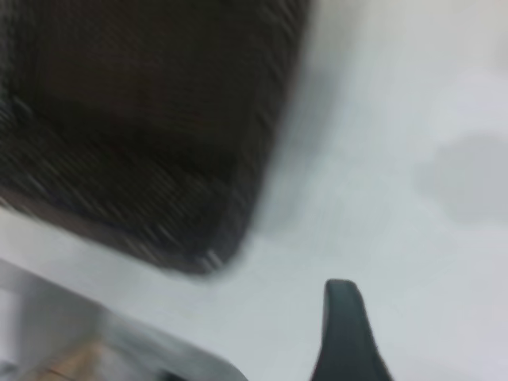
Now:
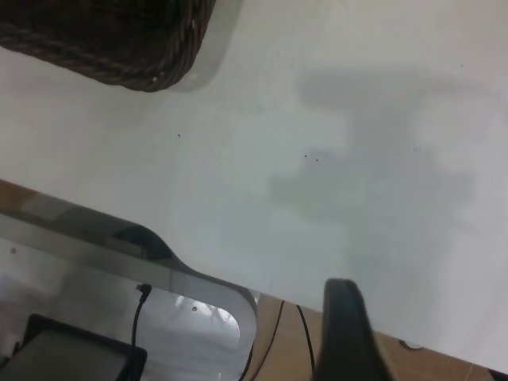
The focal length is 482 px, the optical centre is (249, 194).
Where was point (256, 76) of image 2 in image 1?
[335, 217]
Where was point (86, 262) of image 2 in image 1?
hidden
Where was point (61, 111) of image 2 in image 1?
hidden
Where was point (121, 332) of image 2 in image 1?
out of view
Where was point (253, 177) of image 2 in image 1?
hidden
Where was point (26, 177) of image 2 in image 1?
[122, 304]
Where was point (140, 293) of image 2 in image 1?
hidden
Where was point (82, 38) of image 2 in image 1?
[141, 212]
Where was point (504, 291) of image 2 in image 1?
out of view
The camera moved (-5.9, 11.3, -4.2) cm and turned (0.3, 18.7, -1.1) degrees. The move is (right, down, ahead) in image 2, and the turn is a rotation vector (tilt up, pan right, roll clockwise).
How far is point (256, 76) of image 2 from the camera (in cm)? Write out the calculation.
Same point in image 1: (335, 217)
Lens distortion: small
Without the rotation = (335, 217) rotated by (-0.3, -18.7, 1.1) degrees = (176, 220)
Shift in y = 220 - 76 = 144 px
Pixels from centre = 220 - 194 = 26 px
Depth = (focal length · move down - pixels from centre · move ahead) / shift = (482 · 11.3 - 26 · (-4.2)) / 144 = (5446.6 - (-109.2)) / 144 = 5555.8 / 144 = 38.6 cm
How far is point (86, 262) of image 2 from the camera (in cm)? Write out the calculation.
Same point in image 1: hidden, so can't triangulate
Depth ≈ 75.9 cm
